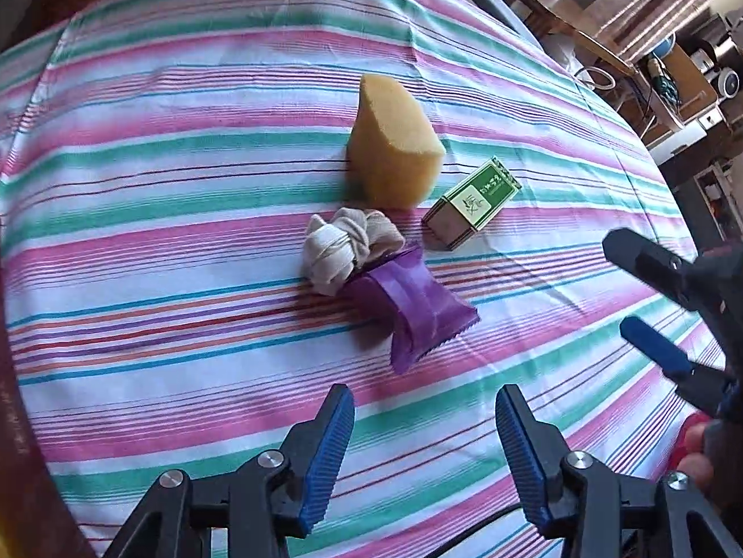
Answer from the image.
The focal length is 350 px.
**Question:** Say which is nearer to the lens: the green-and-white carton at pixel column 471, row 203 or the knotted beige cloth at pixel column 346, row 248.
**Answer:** Pretty sure it's the knotted beige cloth.

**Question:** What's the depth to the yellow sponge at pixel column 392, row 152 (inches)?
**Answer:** The yellow sponge at pixel column 392, row 152 sits about 6.5 inches away.

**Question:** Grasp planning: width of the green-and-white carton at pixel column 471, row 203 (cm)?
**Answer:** Just about 3.0 centimetres.

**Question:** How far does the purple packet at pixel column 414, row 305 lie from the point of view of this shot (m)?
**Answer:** The camera is 0.162 metres from the purple packet at pixel column 414, row 305.

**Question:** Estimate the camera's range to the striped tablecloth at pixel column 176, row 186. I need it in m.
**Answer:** Roughly 0.152 metres.

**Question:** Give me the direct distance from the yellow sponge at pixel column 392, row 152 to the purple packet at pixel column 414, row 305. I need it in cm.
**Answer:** Estimated: 7.8 centimetres.

